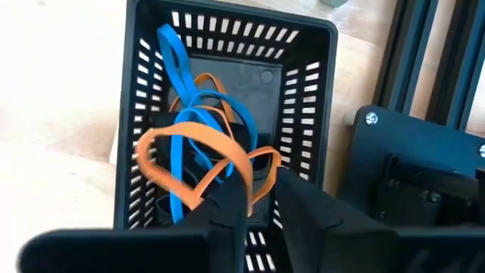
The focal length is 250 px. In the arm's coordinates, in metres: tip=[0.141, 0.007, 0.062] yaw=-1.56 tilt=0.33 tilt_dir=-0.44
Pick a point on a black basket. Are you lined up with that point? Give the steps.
Black basket: pixel (267, 49)
Spot straight below the gripper: (240, 152)
Error right in the image ≈ 0.016 m
Error up in the image ≈ 0.073 m
Image right, in the arm's axes = (cos(yaw), sin(yaw)) = (cos(-1.56), sin(-1.56)) = (0.011, -1.000)
Image up, in the arm's axes = (-sin(yaw), cos(yaw)) = (1.000, 0.011)
Move = error right × image right + error up × image up = 0.016 × (0.011, -1.000) + 0.073 × (1.000, 0.011) = (0.073, -0.015) m
Goal = tip + move = (0.141, 0.007) + (0.073, -0.015) = (0.214, -0.008) m
Length of the move = √(0.073² + (-0.015)²) = 0.075 m
Lined up (within 0.02 m)? 0.075 ≥ 0.02, so no
